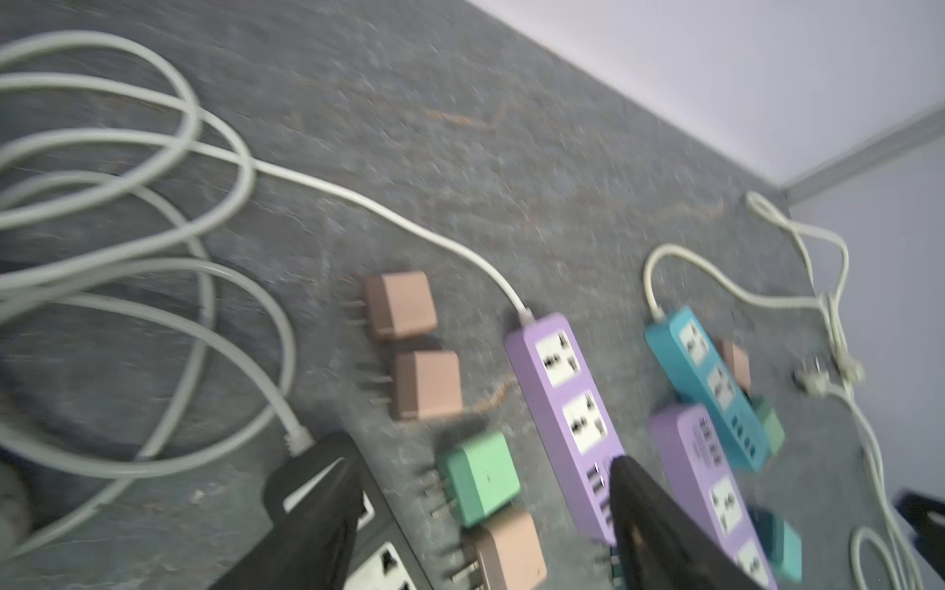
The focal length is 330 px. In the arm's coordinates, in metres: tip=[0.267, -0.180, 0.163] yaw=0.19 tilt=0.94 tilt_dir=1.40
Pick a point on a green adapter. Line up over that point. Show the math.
Green adapter: pixel (477, 470)
Spot straight below the gripper: (376, 457)
Gap right in the picture ≈ 0.061 m
Gap up in the picture ≈ -0.008 m
Picture right, in the arm's axes = (cos(yaw), sin(yaw)) = (cos(0.19), sin(0.19)) = (0.982, 0.189)
Picture up, in the arm's axes = (-sin(yaw), cos(yaw)) = (-0.189, 0.982)
Move = gap right × picture right + gap up × picture up = 0.061 × (0.982, 0.189) + (-0.008) × (-0.189, 0.982) = (0.061, 0.004) m
Goal = tip + move = (0.267, -0.180) + (0.061, 0.004) = (0.328, -0.176) m
Distance to move = √(0.061² + 0.004²) = 0.061 m
Lined up before moving (within 0.02 m)? 0.061 ≥ 0.02, so no
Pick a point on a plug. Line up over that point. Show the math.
Plug: pixel (500, 545)
Spot straight below the gripper: (376, 457)
Gap right in the picture ≈ 0.077 m
Gap up in the picture ≈ -0.049 m
Picture right, in the arm's axes = (cos(yaw), sin(yaw)) = (cos(0.19), sin(0.19)) = (0.982, 0.189)
Picture up, in the arm's axes = (-sin(yaw), cos(yaw)) = (-0.189, 0.982)
Move = gap right × picture right + gap up × picture up = 0.077 × (0.982, 0.189) + (-0.049) × (-0.189, 0.982) = (0.085, -0.034) m
Goal = tip + move = (0.267, -0.180) + (0.085, -0.034) = (0.352, -0.214) m
Distance to move = √(0.085² + (-0.034)²) = 0.092 m
Lined up before moving (within 0.02 m)? 0.092 ≥ 0.02, so no
